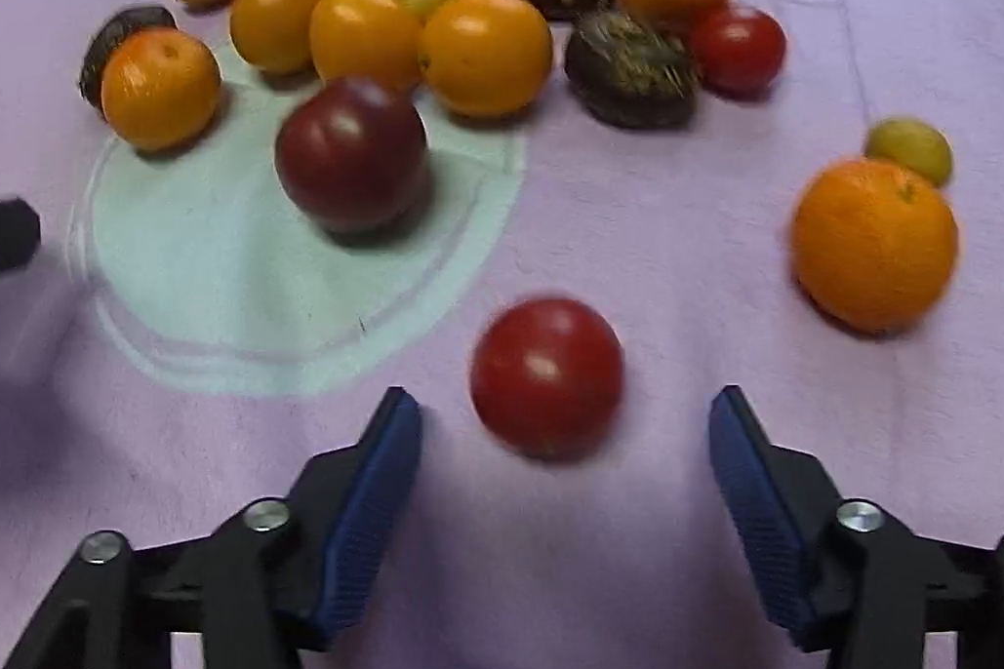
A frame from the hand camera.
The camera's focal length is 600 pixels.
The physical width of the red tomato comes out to 0.030 m.
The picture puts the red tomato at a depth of 0.105 m.
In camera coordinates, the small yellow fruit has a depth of 0.150 m.
